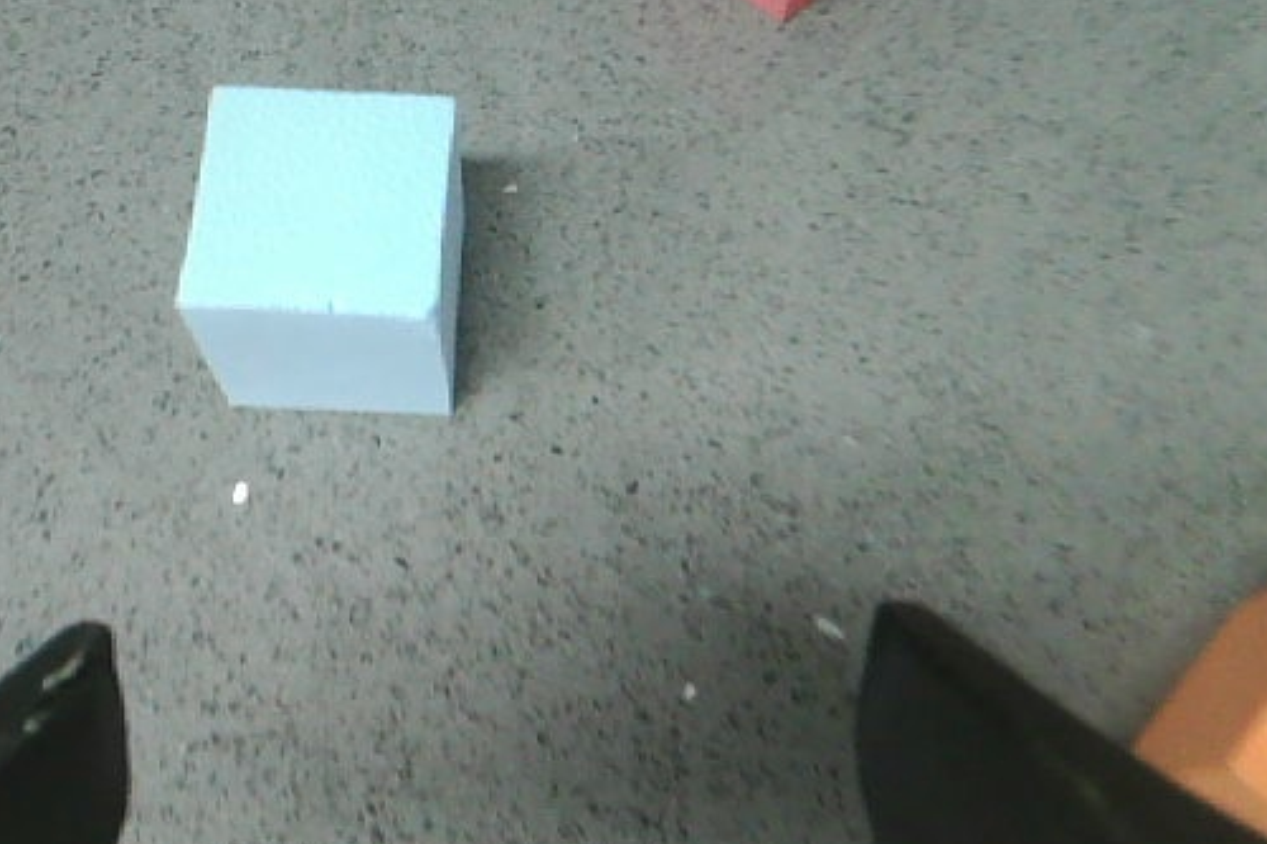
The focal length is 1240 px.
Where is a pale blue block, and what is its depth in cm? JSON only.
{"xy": [320, 249], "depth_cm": 28.5}
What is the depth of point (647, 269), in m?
0.347
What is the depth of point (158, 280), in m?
0.352
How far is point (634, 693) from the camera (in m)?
0.302
